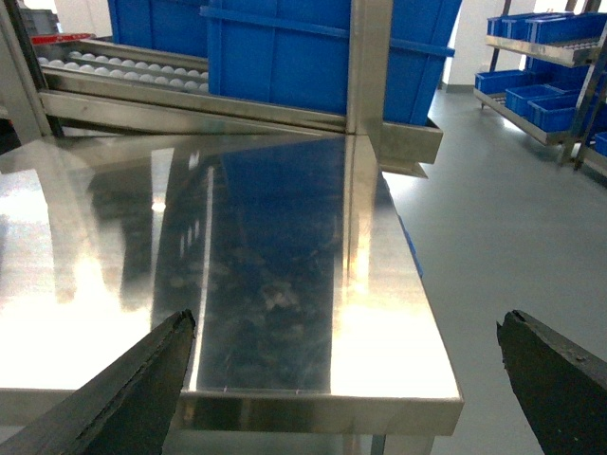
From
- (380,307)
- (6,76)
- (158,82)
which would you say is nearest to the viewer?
(380,307)

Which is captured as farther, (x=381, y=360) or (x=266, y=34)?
(x=266, y=34)

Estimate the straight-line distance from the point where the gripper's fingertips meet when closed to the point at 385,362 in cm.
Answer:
16.7

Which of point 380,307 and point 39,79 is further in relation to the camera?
point 39,79

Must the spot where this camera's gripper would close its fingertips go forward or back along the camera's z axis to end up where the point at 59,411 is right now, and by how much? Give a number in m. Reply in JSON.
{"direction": "back", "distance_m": 0.033}

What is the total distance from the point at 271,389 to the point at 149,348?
0.17 meters

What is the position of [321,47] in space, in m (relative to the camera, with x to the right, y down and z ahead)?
(0.019, -0.357, 0.713)

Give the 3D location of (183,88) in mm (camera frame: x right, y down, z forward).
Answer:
(-305, -354, 902)

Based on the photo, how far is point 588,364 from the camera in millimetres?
76

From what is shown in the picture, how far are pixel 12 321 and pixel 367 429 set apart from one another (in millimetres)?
270

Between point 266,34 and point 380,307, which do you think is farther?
point 266,34

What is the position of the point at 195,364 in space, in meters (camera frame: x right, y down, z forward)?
(-0.076, 0.085, 0.250)

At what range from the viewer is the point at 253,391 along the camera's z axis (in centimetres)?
23.2

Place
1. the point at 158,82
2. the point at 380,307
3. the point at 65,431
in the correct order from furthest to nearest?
the point at 158,82 → the point at 380,307 → the point at 65,431

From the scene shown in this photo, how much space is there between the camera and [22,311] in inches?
11.54

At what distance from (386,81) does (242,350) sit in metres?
0.56

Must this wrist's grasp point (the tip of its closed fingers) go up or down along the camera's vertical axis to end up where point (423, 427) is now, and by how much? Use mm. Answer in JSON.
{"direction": "down", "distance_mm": 99}

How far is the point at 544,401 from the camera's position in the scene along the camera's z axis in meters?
0.08

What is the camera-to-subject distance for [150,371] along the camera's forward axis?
0.08 meters

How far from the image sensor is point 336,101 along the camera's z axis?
0.76 meters

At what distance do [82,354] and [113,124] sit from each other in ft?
1.95

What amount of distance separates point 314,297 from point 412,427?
118mm

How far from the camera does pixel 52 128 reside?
72.8 centimetres

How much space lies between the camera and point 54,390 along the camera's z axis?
0.23 meters

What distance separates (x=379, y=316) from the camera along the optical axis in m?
0.29

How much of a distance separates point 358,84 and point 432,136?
7.82 inches

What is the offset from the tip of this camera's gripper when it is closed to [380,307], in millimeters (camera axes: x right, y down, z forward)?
(46, 34, 197)
